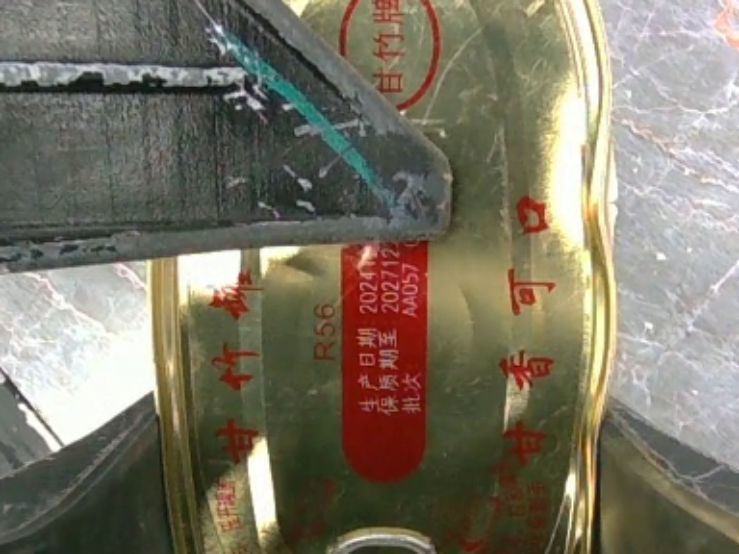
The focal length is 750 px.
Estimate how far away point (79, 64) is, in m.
0.097
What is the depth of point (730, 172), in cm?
27.9
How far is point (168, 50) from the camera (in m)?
0.100
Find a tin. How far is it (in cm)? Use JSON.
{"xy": [410, 431], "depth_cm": 11.9}
